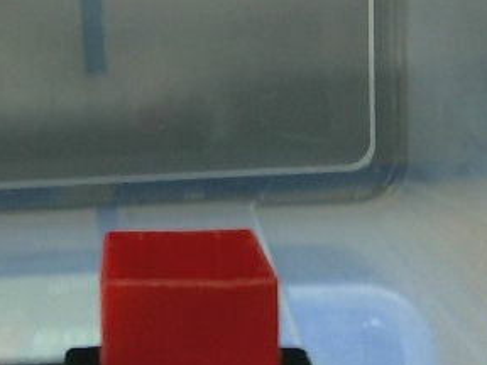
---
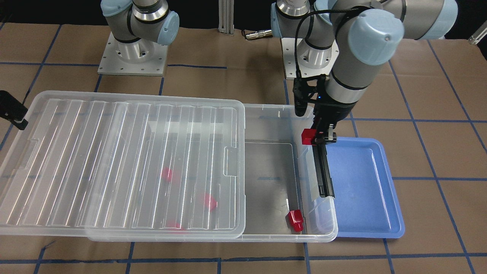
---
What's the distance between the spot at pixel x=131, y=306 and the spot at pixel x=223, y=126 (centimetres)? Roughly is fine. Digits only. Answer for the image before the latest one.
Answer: 23
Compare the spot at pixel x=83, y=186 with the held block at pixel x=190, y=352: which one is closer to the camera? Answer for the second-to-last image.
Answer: held block at pixel x=190, y=352
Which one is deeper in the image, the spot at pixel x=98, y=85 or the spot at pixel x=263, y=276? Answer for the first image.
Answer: spot at pixel x=98, y=85
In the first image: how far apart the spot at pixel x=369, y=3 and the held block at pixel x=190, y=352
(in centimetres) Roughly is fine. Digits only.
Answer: 25
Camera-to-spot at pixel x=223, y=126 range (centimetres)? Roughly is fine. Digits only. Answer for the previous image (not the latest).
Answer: 36
